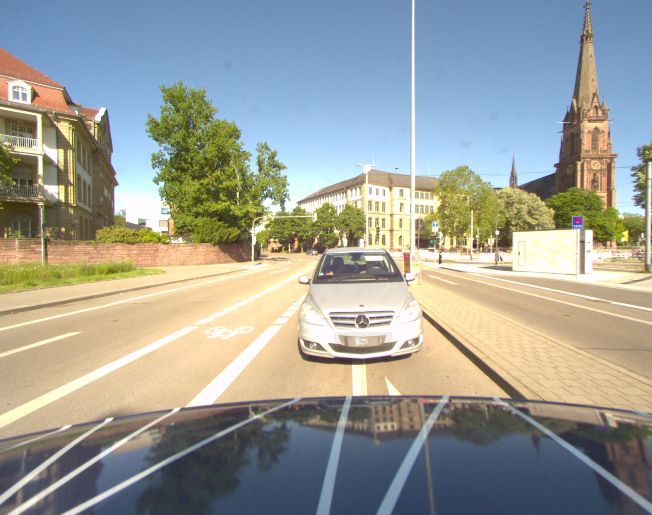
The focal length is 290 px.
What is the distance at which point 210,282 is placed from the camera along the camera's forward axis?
16824 millimetres

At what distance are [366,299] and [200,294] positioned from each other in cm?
995

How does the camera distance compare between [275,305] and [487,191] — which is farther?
[487,191]

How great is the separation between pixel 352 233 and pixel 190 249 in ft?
149

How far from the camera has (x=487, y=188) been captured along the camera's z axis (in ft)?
187

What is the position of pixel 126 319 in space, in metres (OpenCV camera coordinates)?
(-5.21, 1.62, 8.09)

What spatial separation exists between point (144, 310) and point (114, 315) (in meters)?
0.70

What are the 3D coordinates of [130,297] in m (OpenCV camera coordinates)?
(-7.67, 1.57, 12.15)

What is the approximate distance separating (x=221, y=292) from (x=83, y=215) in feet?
112

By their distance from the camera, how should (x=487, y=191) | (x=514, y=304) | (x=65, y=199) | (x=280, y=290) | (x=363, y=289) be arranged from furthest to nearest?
(x=487, y=191) → (x=65, y=199) → (x=280, y=290) → (x=514, y=304) → (x=363, y=289)

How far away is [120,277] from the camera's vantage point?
16.9 m

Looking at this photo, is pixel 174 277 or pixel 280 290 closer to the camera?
pixel 280 290

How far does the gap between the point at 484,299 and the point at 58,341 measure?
10.9m

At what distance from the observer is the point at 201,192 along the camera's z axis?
1289 inches

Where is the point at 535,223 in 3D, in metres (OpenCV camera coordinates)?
(45.54, -7.28, 58.25)

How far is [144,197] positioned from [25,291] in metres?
78.3

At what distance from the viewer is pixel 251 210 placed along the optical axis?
3272 cm

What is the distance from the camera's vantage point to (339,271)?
229 inches

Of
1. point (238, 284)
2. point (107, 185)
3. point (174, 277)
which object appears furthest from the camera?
point (107, 185)

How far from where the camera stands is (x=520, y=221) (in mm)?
60080

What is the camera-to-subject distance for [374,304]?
389 cm

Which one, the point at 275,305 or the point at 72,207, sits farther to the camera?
the point at 72,207

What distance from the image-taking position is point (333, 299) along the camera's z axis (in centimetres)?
414
